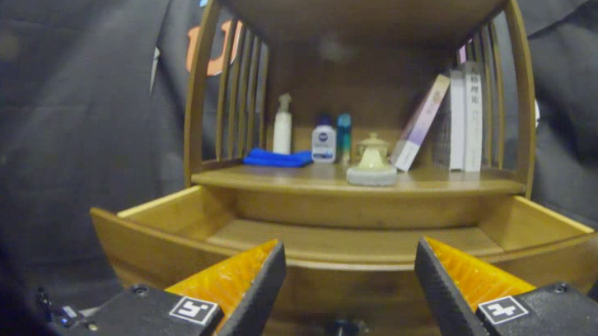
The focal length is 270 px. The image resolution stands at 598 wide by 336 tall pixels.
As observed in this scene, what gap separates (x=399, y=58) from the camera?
0.62 m

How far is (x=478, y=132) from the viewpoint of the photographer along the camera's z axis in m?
0.44

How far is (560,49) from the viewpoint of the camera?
472mm

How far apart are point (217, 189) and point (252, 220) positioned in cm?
10.4

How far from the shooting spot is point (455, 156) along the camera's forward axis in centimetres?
47.5

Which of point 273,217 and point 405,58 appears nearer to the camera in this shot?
point 273,217

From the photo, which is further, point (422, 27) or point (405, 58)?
point (405, 58)

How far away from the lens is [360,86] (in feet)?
2.17

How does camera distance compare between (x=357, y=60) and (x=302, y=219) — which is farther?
(x=357, y=60)

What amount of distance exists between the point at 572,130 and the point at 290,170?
933mm

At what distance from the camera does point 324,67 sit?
2.215 ft

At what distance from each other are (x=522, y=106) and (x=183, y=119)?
4.203 ft

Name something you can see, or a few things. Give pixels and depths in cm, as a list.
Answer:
- blue label (324, 138): 66.2 cm

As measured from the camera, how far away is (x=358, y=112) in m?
0.67

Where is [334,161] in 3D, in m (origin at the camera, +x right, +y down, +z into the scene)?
(0.091, -0.020, 0.672)

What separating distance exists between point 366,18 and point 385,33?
9.9 cm

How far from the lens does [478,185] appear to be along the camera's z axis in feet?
1.06

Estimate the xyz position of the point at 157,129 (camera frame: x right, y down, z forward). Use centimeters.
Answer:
(-71.3, -18.7, 116.5)
